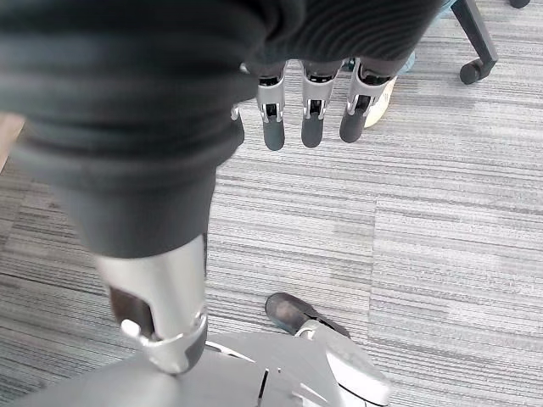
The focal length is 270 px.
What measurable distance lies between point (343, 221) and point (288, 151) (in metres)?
0.199

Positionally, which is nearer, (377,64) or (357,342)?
(377,64)

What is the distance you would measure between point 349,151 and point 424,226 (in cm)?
21.7

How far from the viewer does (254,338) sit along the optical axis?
0.169m

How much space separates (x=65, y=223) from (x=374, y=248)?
683mm

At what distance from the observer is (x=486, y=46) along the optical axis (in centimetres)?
51.9

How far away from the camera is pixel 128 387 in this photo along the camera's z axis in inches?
3.42

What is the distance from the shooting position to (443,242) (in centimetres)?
52.4

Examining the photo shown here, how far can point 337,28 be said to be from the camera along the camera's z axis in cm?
7.1

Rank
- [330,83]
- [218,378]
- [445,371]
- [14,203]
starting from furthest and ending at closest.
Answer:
[14,203] > [445,371] > [330,83] > [218,378]

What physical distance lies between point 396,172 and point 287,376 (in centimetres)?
53.8

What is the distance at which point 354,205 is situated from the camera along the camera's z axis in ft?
1.829

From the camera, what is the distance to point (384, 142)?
1.925 ft

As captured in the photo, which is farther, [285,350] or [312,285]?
[312,285]

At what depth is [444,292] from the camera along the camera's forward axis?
0.501m

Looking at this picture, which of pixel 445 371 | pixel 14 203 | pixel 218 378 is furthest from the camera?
pixel 14 203

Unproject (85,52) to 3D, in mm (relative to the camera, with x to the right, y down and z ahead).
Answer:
(-25, -24, 39)

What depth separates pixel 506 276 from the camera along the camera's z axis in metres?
0.498

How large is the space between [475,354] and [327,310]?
266 millimetres

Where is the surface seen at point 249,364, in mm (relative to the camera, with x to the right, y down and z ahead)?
(-5, 73, 134)

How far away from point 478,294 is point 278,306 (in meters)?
0.369

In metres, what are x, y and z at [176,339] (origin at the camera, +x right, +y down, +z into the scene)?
(-0.024, 0.036, 0.079)
